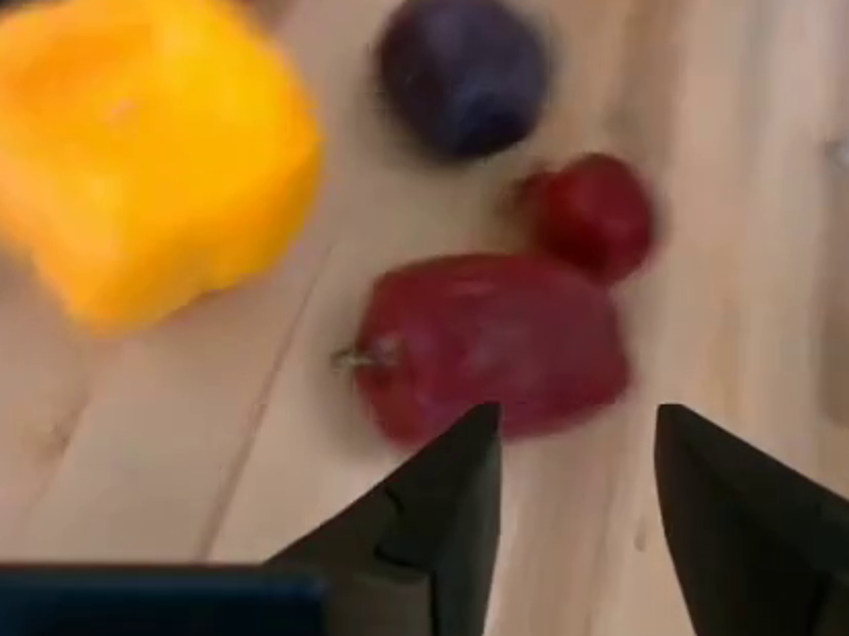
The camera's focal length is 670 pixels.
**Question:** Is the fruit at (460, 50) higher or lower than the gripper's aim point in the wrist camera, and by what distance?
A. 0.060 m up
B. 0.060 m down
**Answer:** A. 0.060 m up

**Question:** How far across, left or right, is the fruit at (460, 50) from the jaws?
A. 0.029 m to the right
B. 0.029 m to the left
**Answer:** B. 0.029 m to the left

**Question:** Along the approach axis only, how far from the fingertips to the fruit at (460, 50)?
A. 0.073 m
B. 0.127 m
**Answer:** B. 0.127 m

